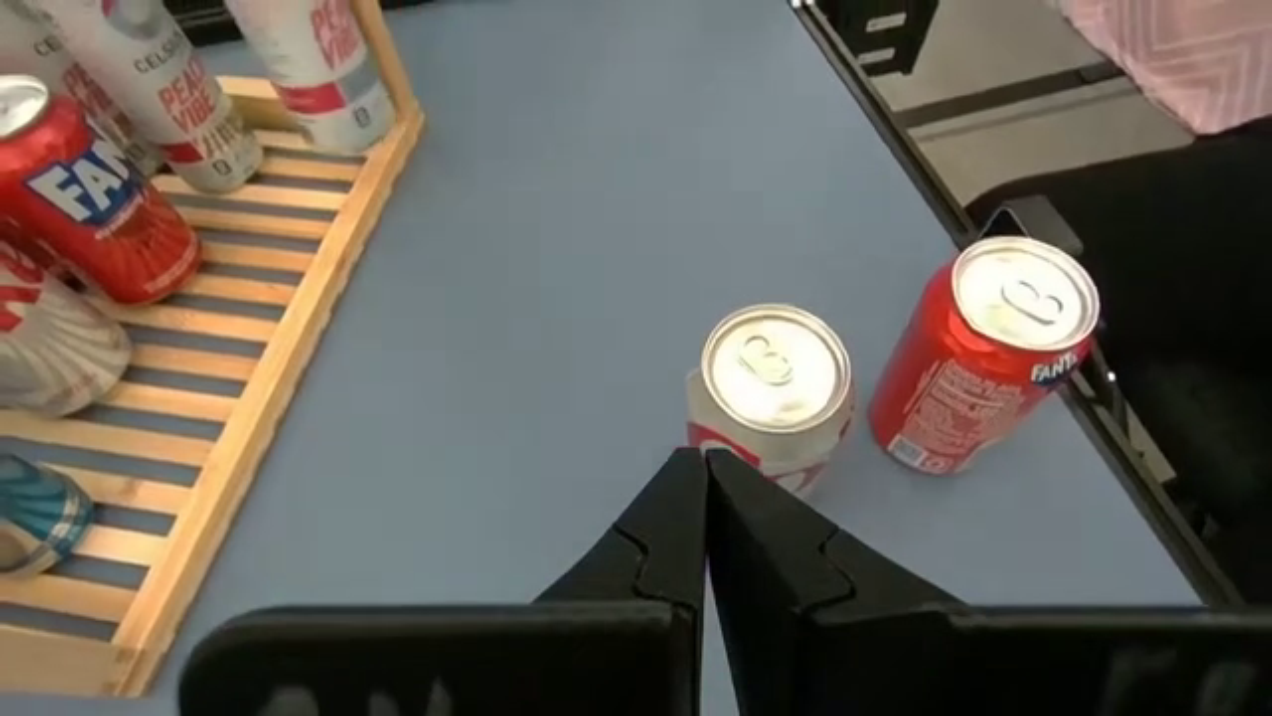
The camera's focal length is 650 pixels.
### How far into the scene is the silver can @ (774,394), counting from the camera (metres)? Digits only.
0.233

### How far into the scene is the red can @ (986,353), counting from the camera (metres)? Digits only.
0.249

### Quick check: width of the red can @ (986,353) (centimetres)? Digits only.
6.3

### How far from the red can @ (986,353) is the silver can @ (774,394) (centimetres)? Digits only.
8.9

